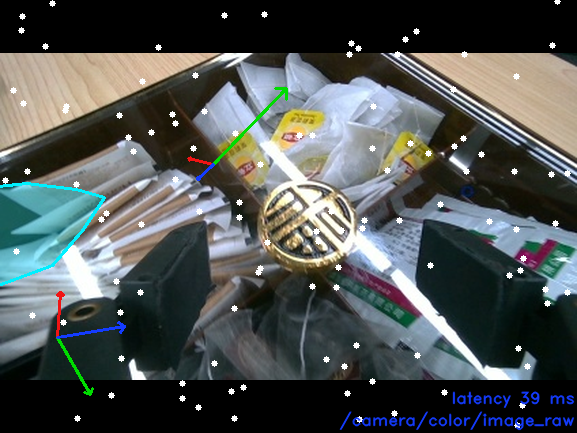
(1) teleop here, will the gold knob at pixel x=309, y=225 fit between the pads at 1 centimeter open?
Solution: no
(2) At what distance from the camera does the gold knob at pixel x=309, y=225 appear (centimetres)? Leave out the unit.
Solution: 9.5
